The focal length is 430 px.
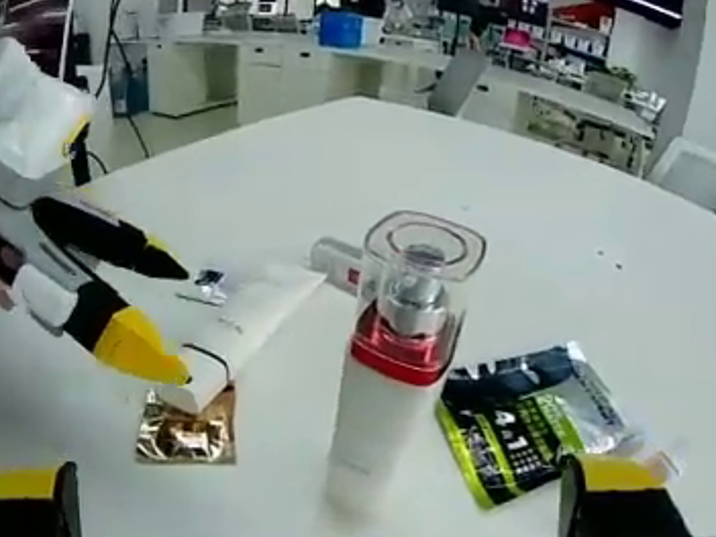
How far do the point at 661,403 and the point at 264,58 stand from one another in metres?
2.981

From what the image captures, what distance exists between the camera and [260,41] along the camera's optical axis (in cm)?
262.8

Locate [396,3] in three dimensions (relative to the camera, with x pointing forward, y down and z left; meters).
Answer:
(4.780, -3.412, -0.565)

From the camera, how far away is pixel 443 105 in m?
1.967

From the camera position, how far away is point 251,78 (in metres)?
2.783

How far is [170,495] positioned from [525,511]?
0.212m

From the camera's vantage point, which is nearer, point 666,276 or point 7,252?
point 7,252

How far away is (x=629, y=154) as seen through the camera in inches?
119.71

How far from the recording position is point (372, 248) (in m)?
0.145

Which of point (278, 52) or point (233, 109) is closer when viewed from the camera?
point (278, 52)

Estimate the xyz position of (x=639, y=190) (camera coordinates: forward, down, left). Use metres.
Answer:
(0.813, -0.174, -0.642)

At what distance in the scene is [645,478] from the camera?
0.247 ft

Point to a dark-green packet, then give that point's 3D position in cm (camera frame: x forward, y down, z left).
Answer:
(529, 421), at (27.4, 10.7, -12.3)

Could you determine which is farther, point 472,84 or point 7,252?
point 472,84

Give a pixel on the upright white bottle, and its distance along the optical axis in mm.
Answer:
(386, 376), 151 mm

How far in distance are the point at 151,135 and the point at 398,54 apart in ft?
6.352

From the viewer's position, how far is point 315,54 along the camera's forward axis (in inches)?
97.22

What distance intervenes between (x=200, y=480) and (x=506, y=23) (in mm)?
5175

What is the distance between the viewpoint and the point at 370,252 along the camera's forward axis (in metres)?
0.149
